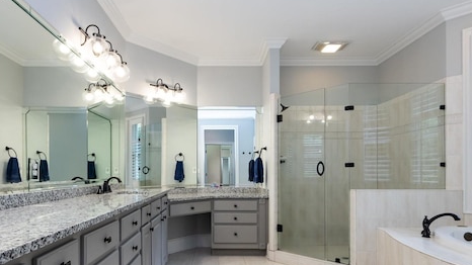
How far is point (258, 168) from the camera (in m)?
3.623
